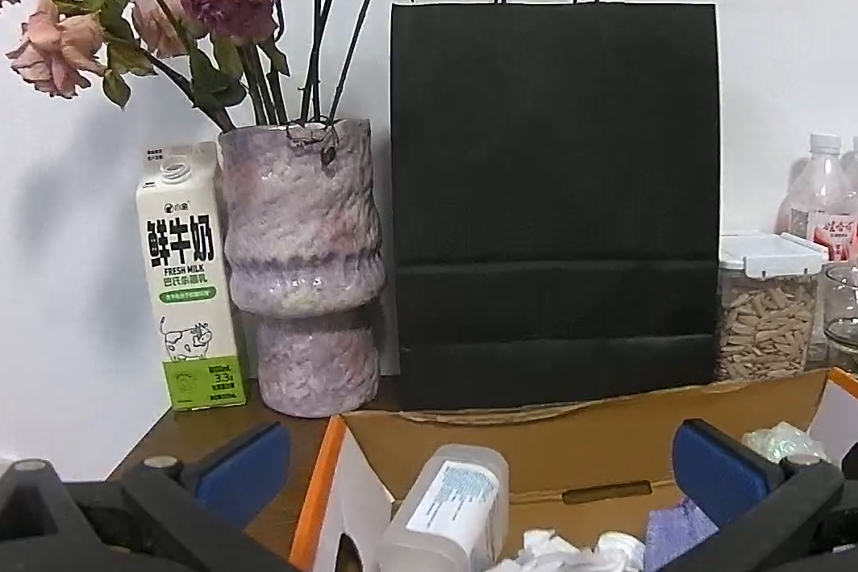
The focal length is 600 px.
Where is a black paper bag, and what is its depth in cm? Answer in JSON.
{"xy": [557, 138], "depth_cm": 43.9}
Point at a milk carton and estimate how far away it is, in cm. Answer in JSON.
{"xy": [181, 226], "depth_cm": 45.9}
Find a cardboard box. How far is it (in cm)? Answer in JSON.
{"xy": [589, 466], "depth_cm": 36.1}
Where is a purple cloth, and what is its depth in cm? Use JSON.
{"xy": [673, 532], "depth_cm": 25.6}
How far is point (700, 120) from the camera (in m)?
0.423
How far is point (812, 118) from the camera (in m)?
0.541
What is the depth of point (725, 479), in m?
0.111
